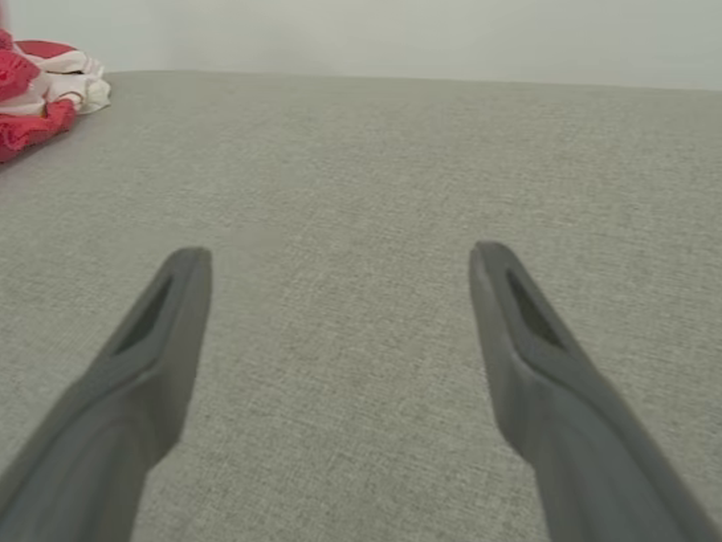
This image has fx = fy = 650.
Input: Is the spot at column 107, row 170 more than 68 centimetres from where the picture was taken? Yes or no?
Output: no
Input: Is the spot at column 176, row 309 out past 4.3 centimetres from the camera? Yes or no?
Output: yes
Input: Now find how far the spot at column 294, row 267 is from the spot at column 424, row 186.
Output: around 8.0 centimetres
